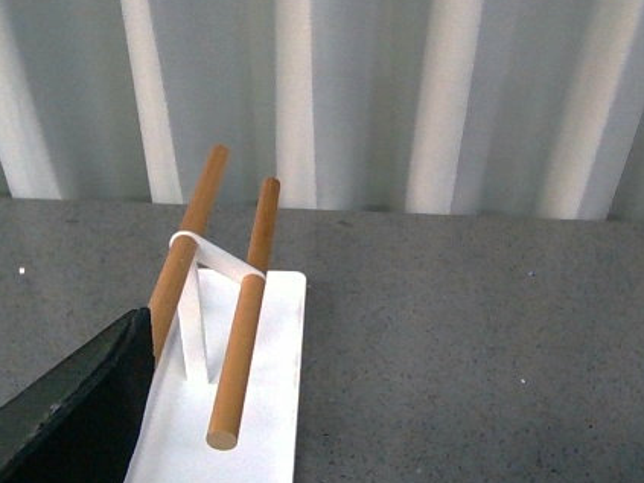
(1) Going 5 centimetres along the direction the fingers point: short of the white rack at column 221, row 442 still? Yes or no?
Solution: yes
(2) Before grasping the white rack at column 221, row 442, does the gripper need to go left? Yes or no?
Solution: yes
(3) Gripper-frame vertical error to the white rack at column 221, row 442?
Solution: down by 17.0 centimetres
